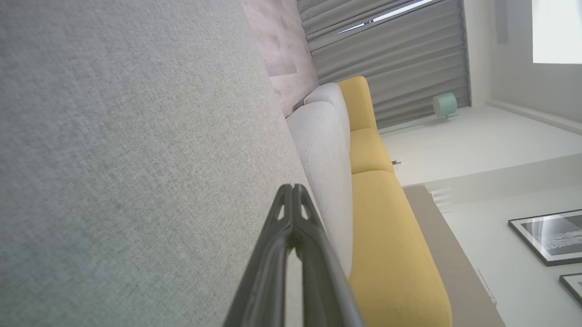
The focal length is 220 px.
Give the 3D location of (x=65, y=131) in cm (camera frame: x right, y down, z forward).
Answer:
(-10.3, -1.9, 9.7)

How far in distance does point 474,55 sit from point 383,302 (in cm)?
357.6

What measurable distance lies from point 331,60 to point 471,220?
8.914 feet

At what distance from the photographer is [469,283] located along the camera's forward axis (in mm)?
1015

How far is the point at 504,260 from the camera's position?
4.312 ft

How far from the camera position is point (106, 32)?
0.402ft

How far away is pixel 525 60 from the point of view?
2.28 m

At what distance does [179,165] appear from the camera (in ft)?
0.49

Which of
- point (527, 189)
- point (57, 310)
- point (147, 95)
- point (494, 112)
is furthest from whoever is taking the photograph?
point (494, 112)

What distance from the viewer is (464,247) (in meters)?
1.49

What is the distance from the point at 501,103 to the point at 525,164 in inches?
66.43

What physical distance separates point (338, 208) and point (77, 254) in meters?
0.72

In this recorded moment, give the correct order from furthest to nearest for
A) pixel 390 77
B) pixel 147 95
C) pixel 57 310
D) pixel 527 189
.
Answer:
pixel 390 77
pixel 527 189
pixel 147 95
pixel 57 310

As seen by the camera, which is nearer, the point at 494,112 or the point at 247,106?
the point at 247,106

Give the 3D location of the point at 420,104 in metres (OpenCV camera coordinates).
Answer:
(1.936, -1.027, 3.286)

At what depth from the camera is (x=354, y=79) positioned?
2.62 meters

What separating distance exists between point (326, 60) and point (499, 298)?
3254mm

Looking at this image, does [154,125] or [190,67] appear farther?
[190,67]

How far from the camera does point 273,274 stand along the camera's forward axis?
6.4 cm

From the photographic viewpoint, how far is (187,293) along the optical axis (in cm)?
13.7

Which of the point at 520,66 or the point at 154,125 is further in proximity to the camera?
the point at 520,66

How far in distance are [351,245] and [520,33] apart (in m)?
3.18

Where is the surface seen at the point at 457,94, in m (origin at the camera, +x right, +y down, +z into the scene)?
(2.414, -1.132, 3.141)
